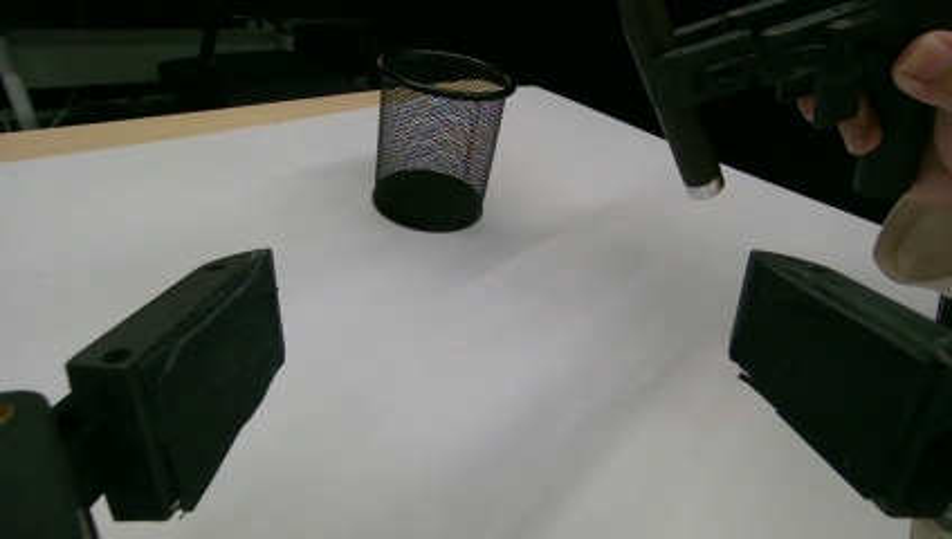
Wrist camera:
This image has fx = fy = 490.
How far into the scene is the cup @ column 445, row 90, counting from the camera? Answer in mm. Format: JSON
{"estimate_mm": 281}

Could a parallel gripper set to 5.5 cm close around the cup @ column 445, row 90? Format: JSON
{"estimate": false}

